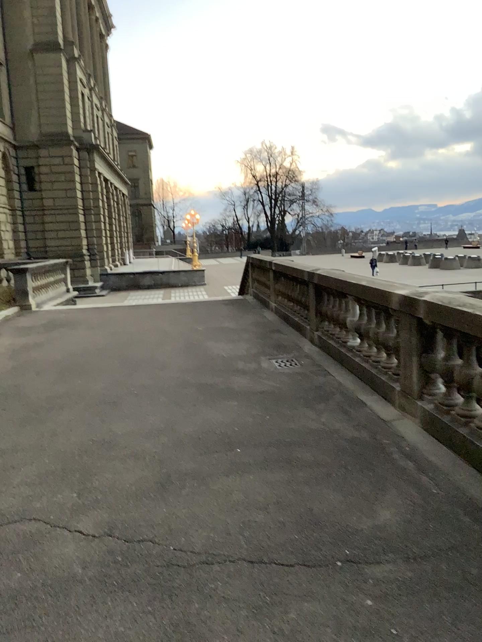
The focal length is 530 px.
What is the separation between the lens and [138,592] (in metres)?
2.37

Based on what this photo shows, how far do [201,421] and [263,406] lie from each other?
2.18 feet

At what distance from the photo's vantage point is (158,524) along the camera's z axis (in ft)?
9.57

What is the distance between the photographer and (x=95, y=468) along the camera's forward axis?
362cm

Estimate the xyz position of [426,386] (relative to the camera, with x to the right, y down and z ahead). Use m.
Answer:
(1.53, 0.59, 4.37)

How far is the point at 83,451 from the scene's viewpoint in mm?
3920

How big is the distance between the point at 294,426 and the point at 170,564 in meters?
2.01

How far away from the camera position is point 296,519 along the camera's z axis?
2.97m

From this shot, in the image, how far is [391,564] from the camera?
2586 millimetres

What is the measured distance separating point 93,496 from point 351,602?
1.66 metres

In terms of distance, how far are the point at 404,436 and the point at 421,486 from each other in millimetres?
839

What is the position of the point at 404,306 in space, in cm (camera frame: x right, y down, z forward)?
(133, -6, 434)

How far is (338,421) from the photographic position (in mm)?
4512

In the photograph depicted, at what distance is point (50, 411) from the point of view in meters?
4.78

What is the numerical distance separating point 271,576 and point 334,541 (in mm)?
451

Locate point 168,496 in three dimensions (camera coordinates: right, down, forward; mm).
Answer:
(-432, 1101, 3219)

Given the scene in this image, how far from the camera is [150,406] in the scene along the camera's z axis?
487cm
